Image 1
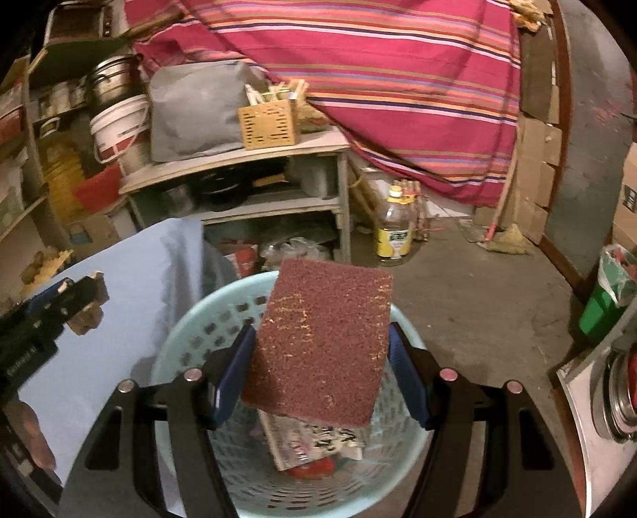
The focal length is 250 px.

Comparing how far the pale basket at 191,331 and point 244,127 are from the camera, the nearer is the pale basket at 191,331.
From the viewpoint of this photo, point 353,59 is 68.5cm away.
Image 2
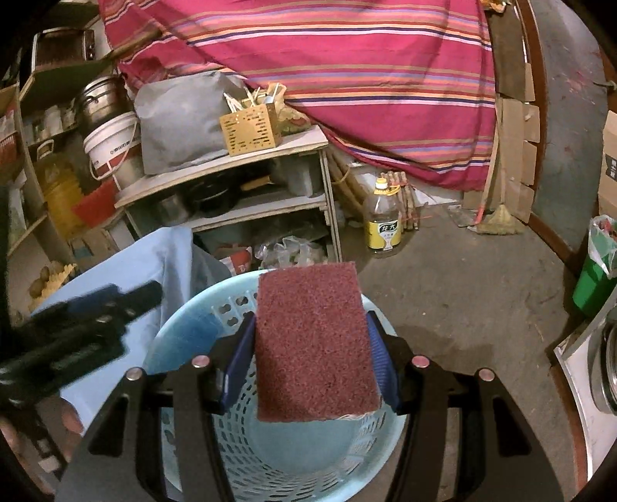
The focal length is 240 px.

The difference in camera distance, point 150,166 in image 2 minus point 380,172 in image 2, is -29.4cm.
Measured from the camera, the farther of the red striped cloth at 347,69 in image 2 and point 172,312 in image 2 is the red striped cloth at 347,69 in image 2.
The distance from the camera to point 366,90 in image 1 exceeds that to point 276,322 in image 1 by 65.4cm.
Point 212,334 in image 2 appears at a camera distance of 26.4cm.
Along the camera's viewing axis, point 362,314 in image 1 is 11.5cm out.
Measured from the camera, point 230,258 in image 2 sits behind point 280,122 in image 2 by 24.0cm.
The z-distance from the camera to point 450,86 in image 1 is 73.3cm.
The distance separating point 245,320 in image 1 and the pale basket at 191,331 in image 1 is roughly 7.4cm.
